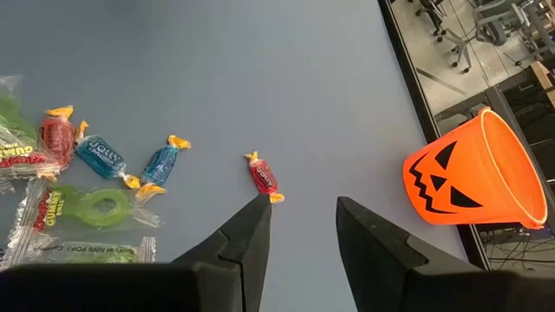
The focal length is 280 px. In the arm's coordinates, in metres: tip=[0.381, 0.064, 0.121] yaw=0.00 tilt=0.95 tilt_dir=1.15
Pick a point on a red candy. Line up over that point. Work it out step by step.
Red candy: pixel (263, 176)
Where the gripper would land: (207, 251)
Offset right in the image ≈ 0.041 m
Offset up in the image ≈ 0.068 m
Image right, in the arm's axes = (cos(yaw), sin(yaw)) = (cos(0.00), sin(0.00)) = (1.000, 0.000)
Image up, in the arm's axes = (-sin(yaw), cos(yaw)) = (0.000, 1.000)
Move = offset right · image right + offset up · image up = 0.041 · (1.000, 0.000) + 0.068 · (0.000, 1.000) = (0.041, 0.068) m
New position = tip + move = (0.381, 0.064) + (0.041, 0.068) = (0.422, 0.132) m
Length of the move = √(0.041² + 0.068²) = 0.079 m
Lined up before the move (within 0.02 m)? 0.079 ≥ 0.02, so no
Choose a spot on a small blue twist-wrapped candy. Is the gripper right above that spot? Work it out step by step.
Small blue twist-wrapped candy: pixel (95, 152)
Where the gripper would land: (207, 251)
Offset right in the image ≈ -0.086 m
Offset up in the image ≈ 0.052 m
Image right, in the arm's axes = (cos(yaw), sin(yaw)) = (cos(0.00), sin(0.00)) = (1.000, 0.000)
Image up, in the arm's axes = (-sin(yaw), cos(yaw)) = (0.000, 1.000)
Move = offset right · image right + offset up · image up = -0.086 · (1.000, 0.000) + 0.052 · (0.000, 1.000) = (-0.086, 0.052) m
New position = tip + move = (0.381, 0.064) + (-0.086, 0.052) = (0.295, 0.116) m
Length of the move = √((-0.086)² + 0.052²) = 0.100 m
Lined up (within 0.02 m)? 0.100 ≥ 0.02, so no
